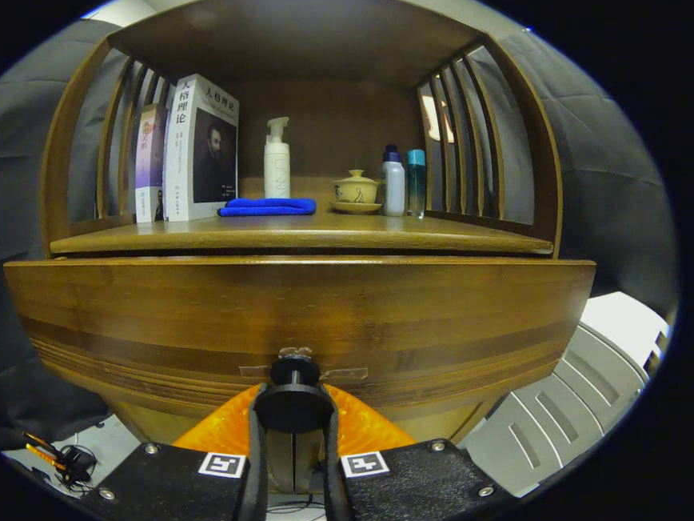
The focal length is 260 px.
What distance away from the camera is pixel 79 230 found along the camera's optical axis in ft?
0.585

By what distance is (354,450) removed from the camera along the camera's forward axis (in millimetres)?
74

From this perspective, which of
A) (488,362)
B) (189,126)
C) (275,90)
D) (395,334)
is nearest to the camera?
(395,334)

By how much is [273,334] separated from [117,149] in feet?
1.272

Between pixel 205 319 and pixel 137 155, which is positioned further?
pixel 137 155

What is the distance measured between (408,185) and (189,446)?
482 millimetres

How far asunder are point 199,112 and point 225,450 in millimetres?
415

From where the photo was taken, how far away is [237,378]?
0.137 m

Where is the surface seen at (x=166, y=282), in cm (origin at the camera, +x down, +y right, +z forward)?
(1.2, -9.7, 11.7)

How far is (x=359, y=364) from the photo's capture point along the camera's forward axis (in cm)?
14.8

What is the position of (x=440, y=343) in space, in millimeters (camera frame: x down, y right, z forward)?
(60, 64, 157)

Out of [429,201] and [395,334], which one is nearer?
[395,334]

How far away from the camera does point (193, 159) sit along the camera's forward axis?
0.922 ft

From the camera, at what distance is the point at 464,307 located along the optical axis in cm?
15.3

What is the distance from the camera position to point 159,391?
12.7 cm

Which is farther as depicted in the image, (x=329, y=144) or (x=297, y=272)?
(x=329, y=144)

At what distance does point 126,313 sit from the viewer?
0.380ft

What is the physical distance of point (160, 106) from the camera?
0.267 metres

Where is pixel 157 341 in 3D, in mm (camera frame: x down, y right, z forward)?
(57, -114, 123)

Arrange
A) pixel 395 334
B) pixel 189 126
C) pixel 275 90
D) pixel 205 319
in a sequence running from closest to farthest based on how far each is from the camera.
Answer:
pixel 205 319
pixel 395 334
pixel 189 126
pixel 275 90

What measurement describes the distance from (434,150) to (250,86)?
0.426 meters

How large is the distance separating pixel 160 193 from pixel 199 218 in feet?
0.323

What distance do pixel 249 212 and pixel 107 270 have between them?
0.821 feet
